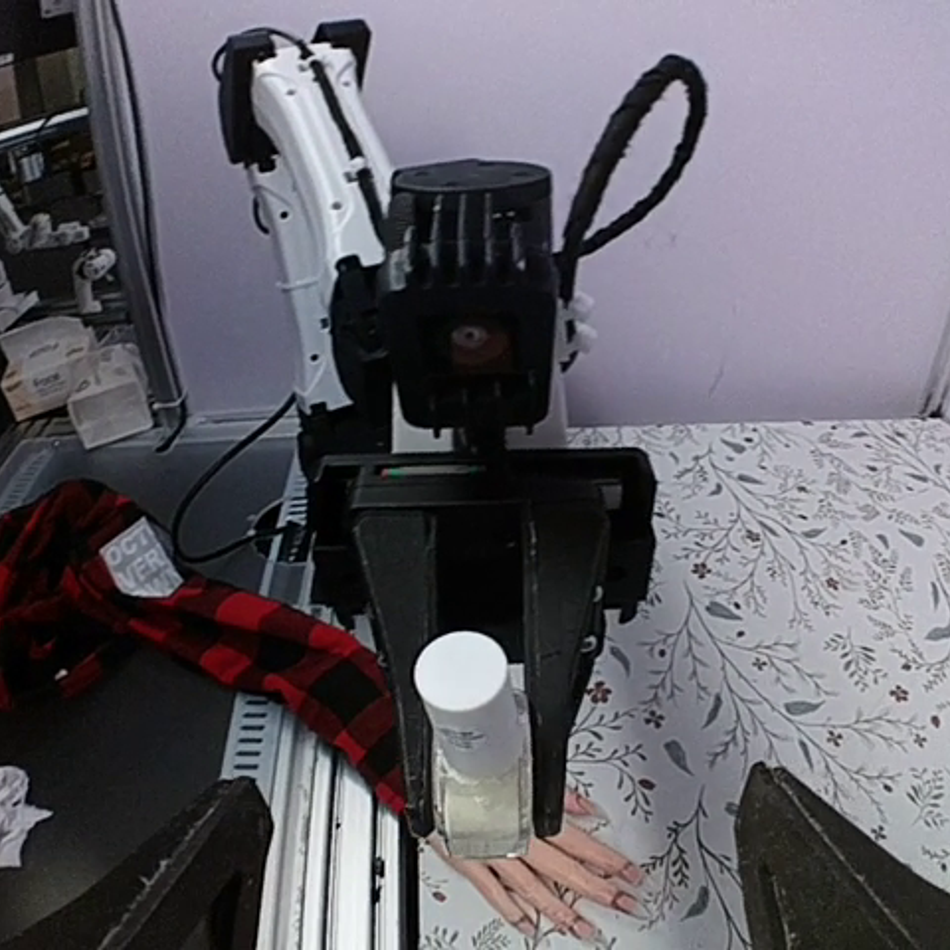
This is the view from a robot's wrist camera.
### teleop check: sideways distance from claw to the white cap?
left 0.2 in

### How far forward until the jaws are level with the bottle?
0.6 in

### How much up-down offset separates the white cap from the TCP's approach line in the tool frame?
up 0.5 in

